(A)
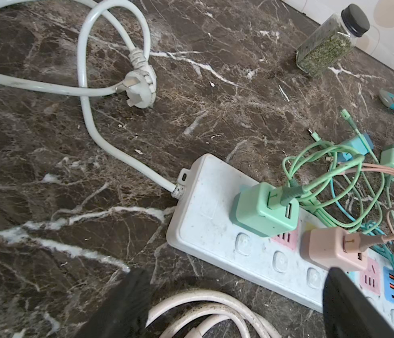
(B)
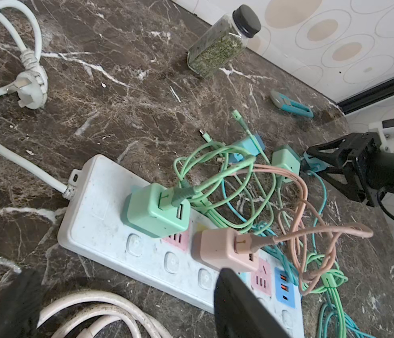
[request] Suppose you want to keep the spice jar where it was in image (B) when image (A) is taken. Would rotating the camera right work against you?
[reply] no
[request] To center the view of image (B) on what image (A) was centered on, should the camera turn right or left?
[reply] left
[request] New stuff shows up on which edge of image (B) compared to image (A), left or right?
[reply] right
